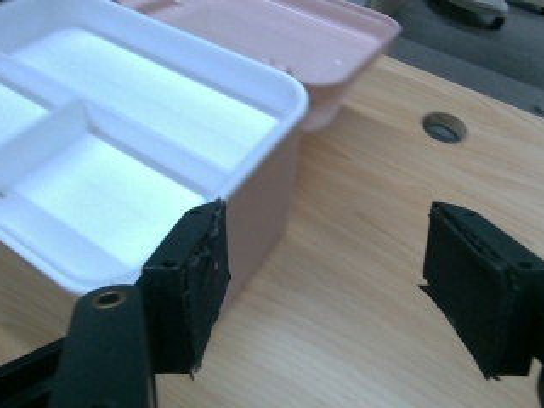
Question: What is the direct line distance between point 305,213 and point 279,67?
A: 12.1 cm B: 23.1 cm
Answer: A

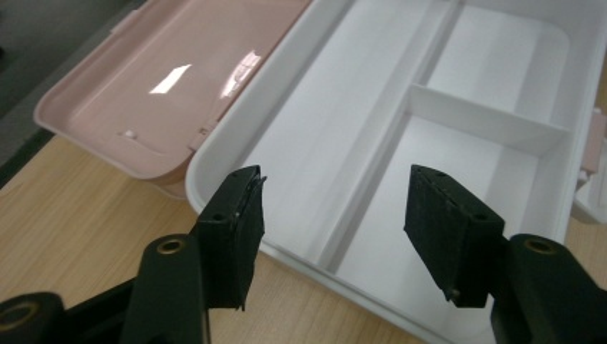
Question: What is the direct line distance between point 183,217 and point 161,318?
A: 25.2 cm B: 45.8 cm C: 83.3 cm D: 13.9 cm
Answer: A

